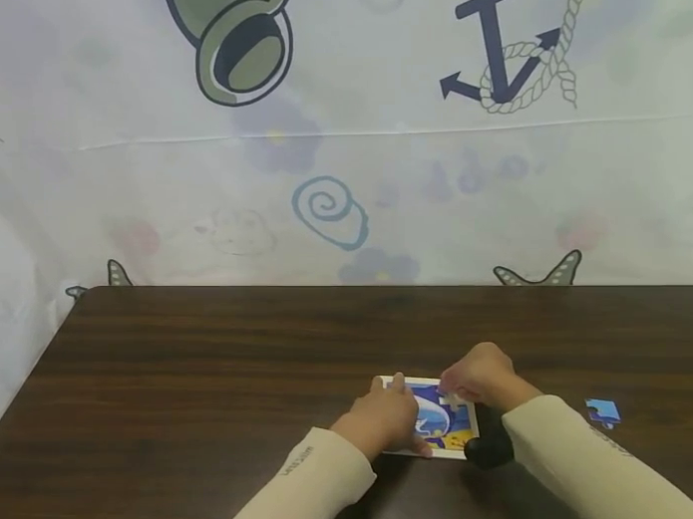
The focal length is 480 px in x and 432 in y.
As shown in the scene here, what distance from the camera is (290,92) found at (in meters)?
0.549

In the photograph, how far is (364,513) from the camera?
0.458m

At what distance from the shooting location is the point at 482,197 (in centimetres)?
64.5

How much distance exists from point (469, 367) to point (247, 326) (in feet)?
1.067

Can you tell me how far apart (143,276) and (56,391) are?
235mm

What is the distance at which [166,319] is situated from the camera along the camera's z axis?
70.1cm

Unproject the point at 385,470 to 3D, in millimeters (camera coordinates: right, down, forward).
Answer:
(41, 246, 495)

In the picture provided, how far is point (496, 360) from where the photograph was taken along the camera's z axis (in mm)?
483

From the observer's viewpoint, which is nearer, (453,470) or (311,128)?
(453,470)

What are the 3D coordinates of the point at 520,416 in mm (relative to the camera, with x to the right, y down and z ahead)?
(143, 145, 406)

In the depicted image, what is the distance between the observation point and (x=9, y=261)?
0.555 m

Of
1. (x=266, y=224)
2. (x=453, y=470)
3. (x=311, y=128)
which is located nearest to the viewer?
(x=453, y=470)

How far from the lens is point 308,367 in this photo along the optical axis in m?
0.600

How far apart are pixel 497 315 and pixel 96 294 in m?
0.651

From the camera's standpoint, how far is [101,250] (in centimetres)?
69.7

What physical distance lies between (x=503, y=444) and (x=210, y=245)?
47.4 cm

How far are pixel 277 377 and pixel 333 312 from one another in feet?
0.534

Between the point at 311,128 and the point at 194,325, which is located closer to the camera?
the point at 311,128

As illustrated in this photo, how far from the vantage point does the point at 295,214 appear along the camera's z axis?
661 mm

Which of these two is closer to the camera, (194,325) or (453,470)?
(453,470)

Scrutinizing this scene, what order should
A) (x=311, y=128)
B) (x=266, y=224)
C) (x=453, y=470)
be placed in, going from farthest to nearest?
(x=266, y=224), (x=311, y=128), (x=453, y=470)

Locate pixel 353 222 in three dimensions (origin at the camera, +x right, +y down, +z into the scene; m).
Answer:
(0.008, -0.056, 0.672)

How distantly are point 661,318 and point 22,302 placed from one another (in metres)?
0.856
